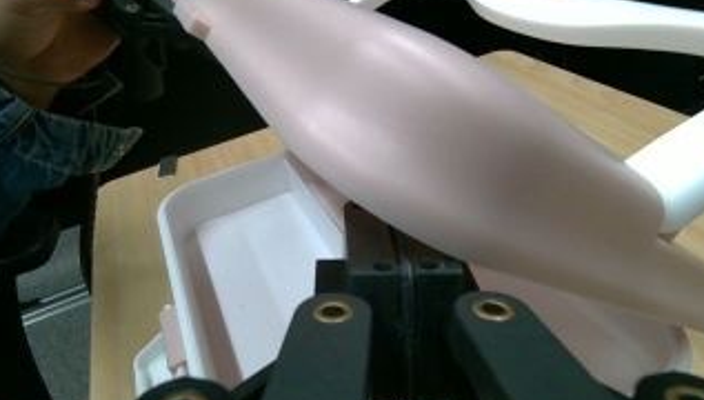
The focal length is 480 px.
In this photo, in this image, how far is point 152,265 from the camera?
43.8 centimetres

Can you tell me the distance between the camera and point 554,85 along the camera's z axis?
1.974 ft

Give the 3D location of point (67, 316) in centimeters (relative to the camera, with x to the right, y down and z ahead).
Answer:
(-79.5, 32.6, 133.4)

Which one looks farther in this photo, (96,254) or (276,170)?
(96,254)

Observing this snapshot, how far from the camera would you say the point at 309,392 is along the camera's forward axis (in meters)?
0.055

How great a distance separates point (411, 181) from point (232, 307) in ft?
0.577

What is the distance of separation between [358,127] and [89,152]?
336 mm

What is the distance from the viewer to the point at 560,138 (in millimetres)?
77

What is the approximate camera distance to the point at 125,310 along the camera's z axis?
397mm

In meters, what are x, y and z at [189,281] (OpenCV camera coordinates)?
(-0.079, 0.039, 0.234)

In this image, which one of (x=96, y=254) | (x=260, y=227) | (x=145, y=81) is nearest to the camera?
(x=260, y=227)

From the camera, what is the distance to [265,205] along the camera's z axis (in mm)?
293

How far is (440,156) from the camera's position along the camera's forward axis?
0.077m

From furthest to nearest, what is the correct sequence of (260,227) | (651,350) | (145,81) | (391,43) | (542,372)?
(145,81)
(260,227)
(651,350)
(391,43)
(542,372)

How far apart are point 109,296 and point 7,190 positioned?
0.123 m

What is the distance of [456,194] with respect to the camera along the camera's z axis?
7.8 cm

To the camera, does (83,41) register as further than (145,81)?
No

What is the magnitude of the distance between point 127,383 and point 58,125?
18.6 cm

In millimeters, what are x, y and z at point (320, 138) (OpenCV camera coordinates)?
(-5, -11, 85)

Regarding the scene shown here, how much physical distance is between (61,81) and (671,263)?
13.75 inches

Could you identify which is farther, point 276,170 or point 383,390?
point 276,170

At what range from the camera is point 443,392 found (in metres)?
0.080

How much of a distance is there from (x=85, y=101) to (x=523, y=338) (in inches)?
14.34
